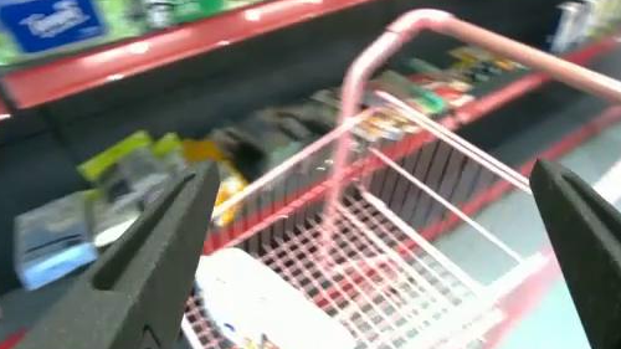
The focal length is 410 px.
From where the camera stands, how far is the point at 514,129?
4.727 feet

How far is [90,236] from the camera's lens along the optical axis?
2.732 ft

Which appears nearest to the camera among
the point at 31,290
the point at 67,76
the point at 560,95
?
the point at 67,76

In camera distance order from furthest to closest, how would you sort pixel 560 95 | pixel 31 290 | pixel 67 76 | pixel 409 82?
pixel 560 95 → pixel 409 82 → pixel 31 290 → pixel 67 76

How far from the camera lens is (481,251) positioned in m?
1.333

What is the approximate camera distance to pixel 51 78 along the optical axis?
1.787 ft

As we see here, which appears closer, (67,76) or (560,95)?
(67,76)

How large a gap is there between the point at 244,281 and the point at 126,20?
0.366 meters

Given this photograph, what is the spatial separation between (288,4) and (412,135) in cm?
49.6

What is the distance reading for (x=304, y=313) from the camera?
1.672 feet

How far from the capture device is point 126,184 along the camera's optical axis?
0.883 m

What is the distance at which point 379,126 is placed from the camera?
101.7 cm

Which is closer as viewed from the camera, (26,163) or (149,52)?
(149,52)

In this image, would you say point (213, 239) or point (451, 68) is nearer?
point (213, 239)

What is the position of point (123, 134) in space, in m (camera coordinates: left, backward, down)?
(0.410, -0.949, -0.086)

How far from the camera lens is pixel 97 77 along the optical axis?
1.839 feet

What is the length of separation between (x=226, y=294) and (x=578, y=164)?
5.038ft

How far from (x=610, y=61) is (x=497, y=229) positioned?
0.971 metres

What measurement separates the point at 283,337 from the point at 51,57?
0.444m

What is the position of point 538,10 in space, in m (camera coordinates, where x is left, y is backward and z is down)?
(-0.796, -1.402, -0.572)

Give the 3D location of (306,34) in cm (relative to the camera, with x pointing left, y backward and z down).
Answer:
(0.8, -101.6, -33.9)

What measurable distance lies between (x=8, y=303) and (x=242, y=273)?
0.537 metres

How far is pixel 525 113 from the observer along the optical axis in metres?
1.484
